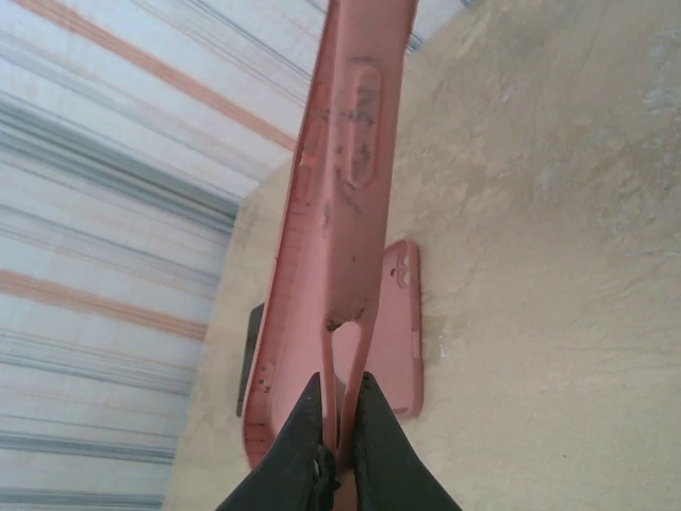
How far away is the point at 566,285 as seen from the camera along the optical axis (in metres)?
0.248

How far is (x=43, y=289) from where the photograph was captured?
2.279 feet

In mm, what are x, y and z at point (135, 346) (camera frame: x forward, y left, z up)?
(755, 367, -169)

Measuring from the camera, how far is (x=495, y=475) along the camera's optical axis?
0.796 ft

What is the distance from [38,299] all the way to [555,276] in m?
0.766

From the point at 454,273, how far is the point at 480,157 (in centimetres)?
10.1

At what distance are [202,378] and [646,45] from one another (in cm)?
69.7

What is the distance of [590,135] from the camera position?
0.269 m

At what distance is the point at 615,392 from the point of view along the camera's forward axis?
0.208 metres

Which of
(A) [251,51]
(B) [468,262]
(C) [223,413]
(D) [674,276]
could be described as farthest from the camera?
(C) [223,413]

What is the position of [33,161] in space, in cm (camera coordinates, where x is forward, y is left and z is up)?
(73.3, 53.7, 16.2)

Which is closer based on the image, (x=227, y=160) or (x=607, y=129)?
(x=607, y=129)

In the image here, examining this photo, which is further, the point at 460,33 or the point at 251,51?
the point at 251,51

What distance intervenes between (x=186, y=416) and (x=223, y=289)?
8.88 inches

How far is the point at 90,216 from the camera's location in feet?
2.510

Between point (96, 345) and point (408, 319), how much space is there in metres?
0.614

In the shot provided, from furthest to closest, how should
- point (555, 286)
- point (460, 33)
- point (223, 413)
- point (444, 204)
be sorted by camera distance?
point (223, 413) > point (460, 33) > point (444, 204) > point (555, 286)

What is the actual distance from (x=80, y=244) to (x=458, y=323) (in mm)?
706

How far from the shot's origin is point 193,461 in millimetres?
615

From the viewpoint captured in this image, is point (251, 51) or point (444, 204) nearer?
point (444, 204)

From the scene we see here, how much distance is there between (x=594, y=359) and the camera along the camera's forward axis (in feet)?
0.726

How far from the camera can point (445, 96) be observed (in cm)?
41.4

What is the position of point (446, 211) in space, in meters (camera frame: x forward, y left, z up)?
(0.356, -0.092, 0.035)
